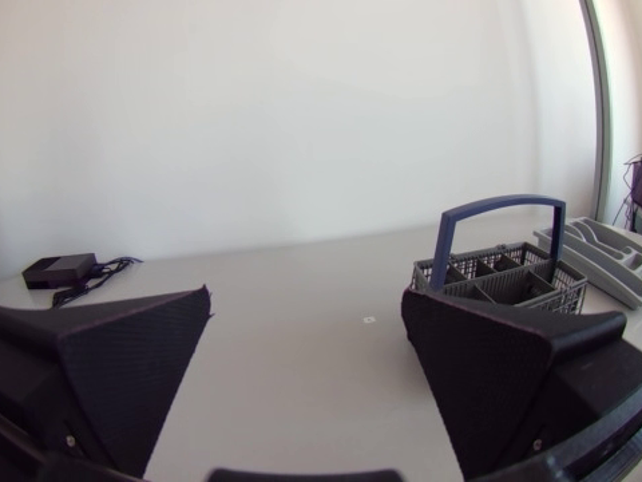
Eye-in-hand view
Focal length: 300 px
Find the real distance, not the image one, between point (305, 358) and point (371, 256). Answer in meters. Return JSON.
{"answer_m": 0.365}
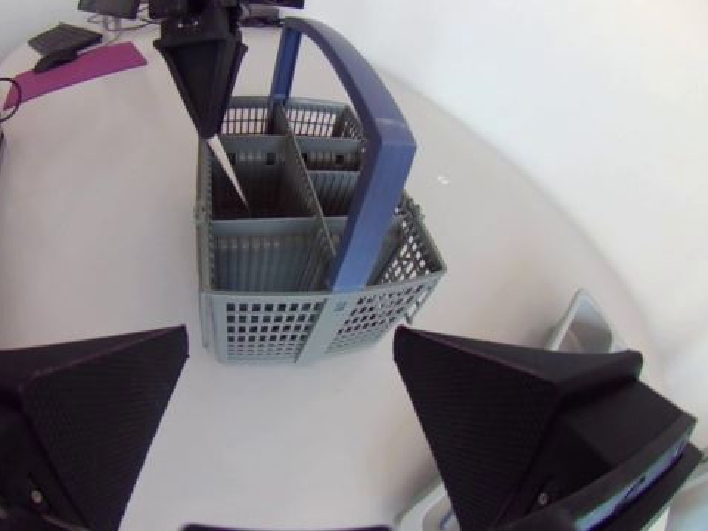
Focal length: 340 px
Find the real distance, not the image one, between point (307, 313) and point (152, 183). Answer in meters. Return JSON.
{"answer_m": 0.280}
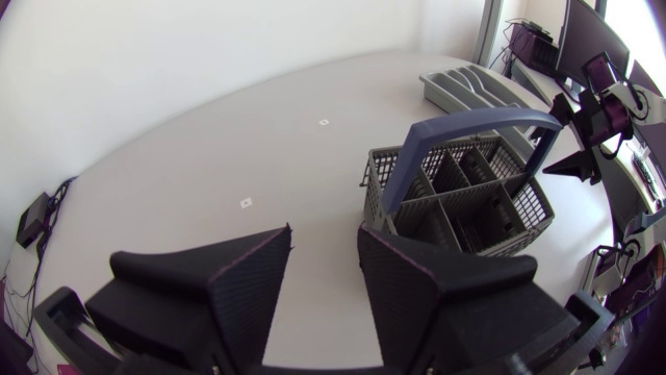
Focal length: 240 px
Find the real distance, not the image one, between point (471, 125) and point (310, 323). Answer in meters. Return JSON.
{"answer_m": 0.269}
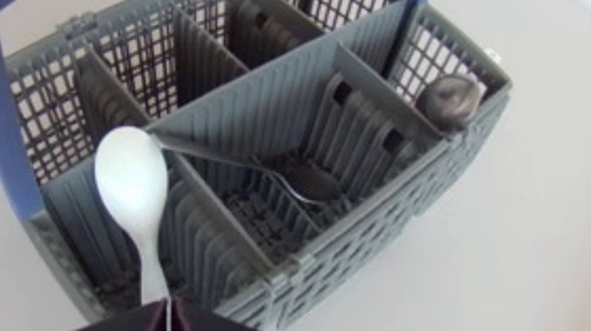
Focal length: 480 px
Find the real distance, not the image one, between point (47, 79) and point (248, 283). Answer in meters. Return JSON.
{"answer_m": 0.146}
